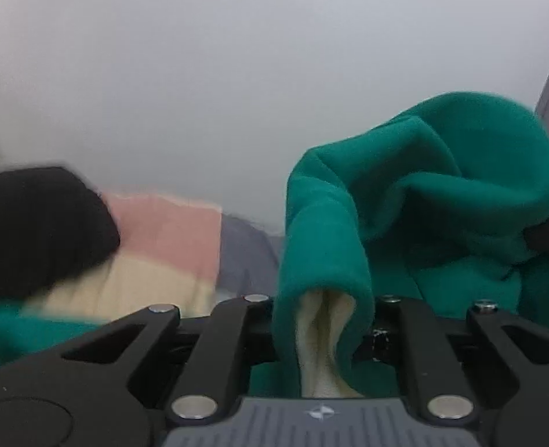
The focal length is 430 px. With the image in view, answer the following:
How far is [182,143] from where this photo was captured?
160.8cm

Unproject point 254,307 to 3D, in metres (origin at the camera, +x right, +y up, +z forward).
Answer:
(-0.005, -0.020, 0.104)

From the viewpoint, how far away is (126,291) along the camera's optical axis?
0.466 metres

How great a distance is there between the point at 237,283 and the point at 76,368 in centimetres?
46.2

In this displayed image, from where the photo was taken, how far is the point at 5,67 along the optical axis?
132.2 centimetres

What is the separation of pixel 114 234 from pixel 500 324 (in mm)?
495

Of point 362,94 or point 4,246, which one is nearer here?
point 4,246

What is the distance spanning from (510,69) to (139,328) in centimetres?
200.9

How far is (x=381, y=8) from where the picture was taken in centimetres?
145.5

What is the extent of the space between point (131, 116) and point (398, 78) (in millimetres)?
1046

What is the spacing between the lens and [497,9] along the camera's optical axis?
58.87 inches

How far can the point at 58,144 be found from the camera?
1524 mm

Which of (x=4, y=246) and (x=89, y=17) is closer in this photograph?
(x=4, y=246)

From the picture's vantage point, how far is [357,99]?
1.625 metres

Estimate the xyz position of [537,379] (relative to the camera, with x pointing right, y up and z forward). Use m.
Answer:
(0.044, -0.028, 0.062)

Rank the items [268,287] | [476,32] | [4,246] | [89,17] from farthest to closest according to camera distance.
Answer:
1. [476,32]
2. [89,17]
3. [268,287]
4. [4,246]

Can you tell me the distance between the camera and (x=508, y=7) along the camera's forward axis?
149.5 cm
